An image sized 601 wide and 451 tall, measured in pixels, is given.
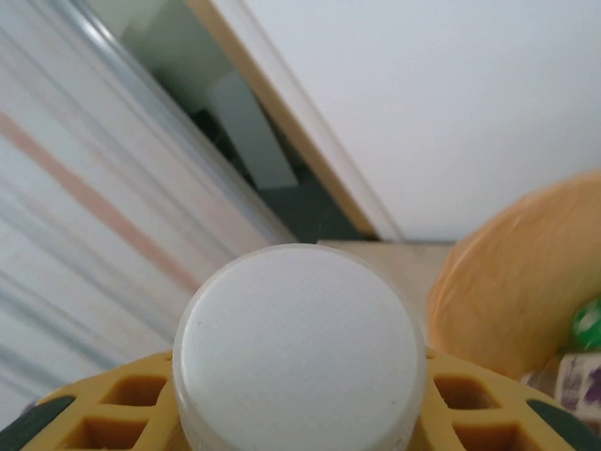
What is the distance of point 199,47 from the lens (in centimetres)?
305.9

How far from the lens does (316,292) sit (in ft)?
0.219

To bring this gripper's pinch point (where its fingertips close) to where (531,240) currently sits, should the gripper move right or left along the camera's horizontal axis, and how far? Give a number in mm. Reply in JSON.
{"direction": "right", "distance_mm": 194}

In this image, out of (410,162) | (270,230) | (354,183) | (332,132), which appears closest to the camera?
(410,162)

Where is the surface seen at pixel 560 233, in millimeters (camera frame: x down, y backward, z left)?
(9, -305, -218)

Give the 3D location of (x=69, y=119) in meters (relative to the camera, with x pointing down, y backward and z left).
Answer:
(-0.197, -0.698, 0.435)

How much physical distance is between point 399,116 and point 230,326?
58.3 centimetres

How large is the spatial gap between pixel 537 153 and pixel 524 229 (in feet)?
0.877

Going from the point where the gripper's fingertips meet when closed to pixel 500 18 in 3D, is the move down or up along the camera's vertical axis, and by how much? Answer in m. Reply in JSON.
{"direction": "up", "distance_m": 0.260}

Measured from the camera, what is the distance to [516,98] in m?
0.462

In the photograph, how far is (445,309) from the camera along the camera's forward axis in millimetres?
277

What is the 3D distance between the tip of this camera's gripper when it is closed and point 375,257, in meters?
0.753

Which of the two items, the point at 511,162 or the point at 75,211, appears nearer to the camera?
the point at 511,162

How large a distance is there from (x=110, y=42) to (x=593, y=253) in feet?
2.732

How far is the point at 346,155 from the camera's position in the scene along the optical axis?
0.734 m

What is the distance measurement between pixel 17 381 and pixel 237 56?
705 mm

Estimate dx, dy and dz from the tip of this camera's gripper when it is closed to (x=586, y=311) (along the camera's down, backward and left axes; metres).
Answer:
(0.043, -0.225, -0.250)

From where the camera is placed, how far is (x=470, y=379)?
0.229 feet

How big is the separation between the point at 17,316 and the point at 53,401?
763 mm

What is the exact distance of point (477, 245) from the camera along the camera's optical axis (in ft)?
0.970

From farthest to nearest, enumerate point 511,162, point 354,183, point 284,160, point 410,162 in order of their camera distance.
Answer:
point 284,160, point 354,183, point 410,162, point 511,162

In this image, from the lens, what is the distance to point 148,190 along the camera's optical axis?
0.792 m

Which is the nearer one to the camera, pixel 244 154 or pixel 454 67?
pixel 454 67

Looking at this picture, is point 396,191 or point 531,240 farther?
point 396,191

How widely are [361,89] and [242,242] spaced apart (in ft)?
1.641

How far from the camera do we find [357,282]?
68 mm

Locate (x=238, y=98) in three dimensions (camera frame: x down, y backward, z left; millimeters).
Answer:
(-1089, -3219, 517)
